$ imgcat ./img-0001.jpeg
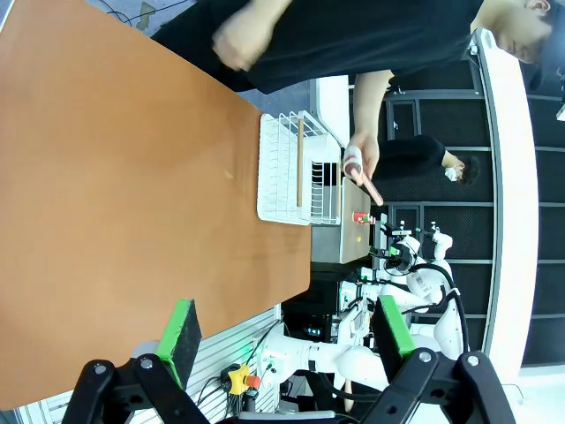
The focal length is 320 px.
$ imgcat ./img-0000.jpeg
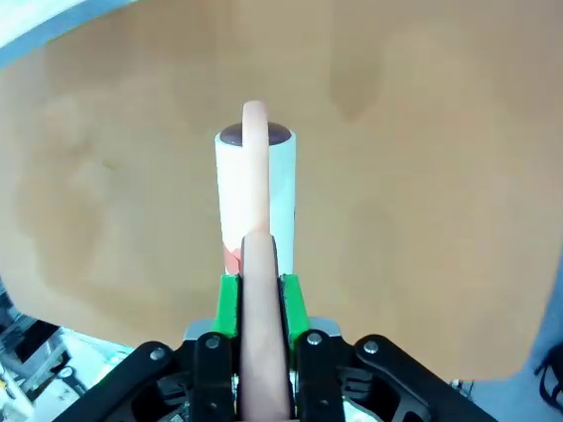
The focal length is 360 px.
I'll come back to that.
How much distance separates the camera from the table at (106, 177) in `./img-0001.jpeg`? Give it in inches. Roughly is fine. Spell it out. sixteen inches
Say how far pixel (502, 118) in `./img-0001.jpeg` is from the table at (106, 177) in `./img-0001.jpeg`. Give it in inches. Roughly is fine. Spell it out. one hundred sixty-three inches
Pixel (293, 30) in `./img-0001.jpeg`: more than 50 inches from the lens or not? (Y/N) N
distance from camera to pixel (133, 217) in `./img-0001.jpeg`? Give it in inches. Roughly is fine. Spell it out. nineteen inches
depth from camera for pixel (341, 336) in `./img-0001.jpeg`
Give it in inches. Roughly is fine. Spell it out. seventy-nine inches
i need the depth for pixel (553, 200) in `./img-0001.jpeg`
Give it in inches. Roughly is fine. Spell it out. one hundred fifteen inches
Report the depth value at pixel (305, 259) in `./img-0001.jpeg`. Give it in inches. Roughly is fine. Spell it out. forty-eight inches
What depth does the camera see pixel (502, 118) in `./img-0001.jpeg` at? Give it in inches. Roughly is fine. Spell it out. one hundred twenty-three inches
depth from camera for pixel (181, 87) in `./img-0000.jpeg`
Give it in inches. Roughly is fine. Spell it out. sixteen inches
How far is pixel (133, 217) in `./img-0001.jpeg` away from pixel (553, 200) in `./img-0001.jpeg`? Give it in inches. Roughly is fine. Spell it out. one hundred seventy inches
